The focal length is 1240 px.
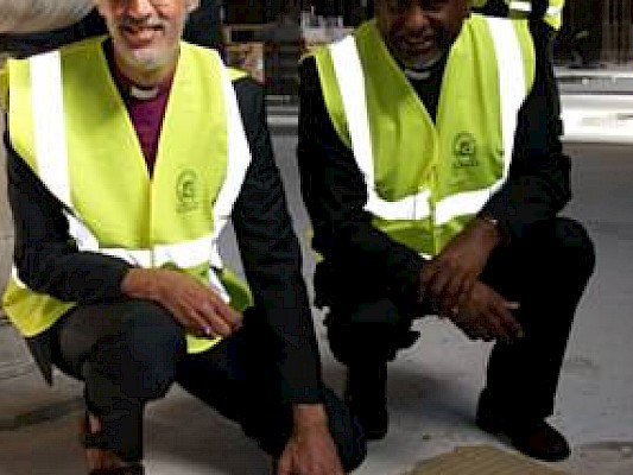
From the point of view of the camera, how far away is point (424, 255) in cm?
206

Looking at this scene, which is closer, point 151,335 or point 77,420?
point 151,335

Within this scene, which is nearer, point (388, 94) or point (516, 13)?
point (388, 94)

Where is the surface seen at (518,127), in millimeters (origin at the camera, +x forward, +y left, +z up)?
(2070, -337, 183)

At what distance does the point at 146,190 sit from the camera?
1.81 metres

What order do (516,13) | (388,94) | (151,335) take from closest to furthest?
(151,335)
(388,94)
(516,13)

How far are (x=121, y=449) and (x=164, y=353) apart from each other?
0.17 m

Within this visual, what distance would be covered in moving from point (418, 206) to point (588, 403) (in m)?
0.61

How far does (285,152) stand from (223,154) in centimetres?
476

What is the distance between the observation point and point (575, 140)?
22.0 feet

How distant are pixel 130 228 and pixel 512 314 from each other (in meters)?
0.64

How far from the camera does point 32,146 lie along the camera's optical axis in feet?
5.83

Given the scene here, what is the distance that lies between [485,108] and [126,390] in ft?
2.50

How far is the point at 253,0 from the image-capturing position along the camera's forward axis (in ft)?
46.2

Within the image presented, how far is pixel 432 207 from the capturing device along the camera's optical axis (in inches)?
80.7

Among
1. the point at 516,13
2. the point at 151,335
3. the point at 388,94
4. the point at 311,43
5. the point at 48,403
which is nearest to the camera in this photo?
the point at 151,335

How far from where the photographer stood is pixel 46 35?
248 cm

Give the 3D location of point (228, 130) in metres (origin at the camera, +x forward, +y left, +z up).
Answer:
(1.84, 0.13, 0.16)

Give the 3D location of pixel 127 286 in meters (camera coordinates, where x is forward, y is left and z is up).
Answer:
(1.73, 0.26, -0.07)

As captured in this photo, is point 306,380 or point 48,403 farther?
point 48,403

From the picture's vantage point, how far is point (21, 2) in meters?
2.27

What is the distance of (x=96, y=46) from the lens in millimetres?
1862

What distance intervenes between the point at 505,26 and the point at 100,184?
759 millimetres
